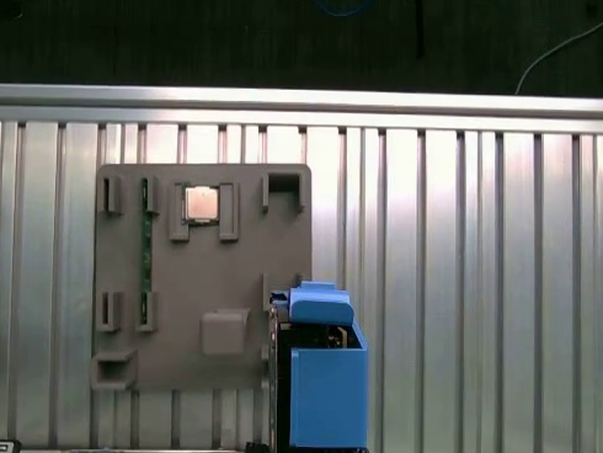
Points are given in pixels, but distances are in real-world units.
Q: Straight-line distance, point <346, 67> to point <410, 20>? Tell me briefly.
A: ~0.22 metres
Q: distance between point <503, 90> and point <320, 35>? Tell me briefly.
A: Estimated: 0.53 metres.
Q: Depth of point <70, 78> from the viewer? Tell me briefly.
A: I'd say 1.30 metres.
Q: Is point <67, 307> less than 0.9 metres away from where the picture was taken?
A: yes
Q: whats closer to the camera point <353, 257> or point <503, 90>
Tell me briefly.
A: Closer: point <353, 257>
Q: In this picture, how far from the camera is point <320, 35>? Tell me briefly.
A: I'd estimate 1.36 metres.
